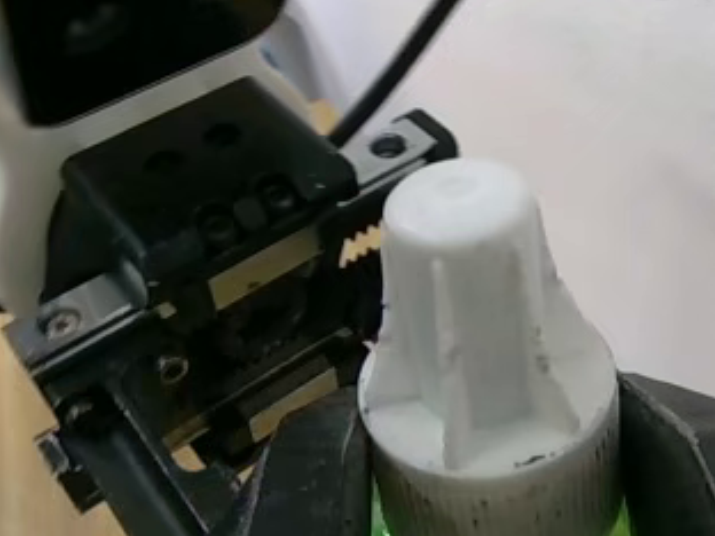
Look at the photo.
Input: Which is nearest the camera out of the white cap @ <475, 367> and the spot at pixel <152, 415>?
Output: It's the white cap @ <475, 367>.
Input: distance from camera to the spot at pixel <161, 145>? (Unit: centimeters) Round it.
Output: Somewhere near 14 centimeters.
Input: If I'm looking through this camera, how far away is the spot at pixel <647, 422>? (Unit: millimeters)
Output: I'd estimate 84 millimeters.
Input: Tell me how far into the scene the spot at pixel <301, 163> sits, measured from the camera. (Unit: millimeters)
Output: Somewhere near 140 millimeters.
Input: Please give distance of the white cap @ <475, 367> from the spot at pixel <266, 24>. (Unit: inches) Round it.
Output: They're about 3 inches apart.
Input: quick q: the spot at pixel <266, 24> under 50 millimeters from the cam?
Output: No
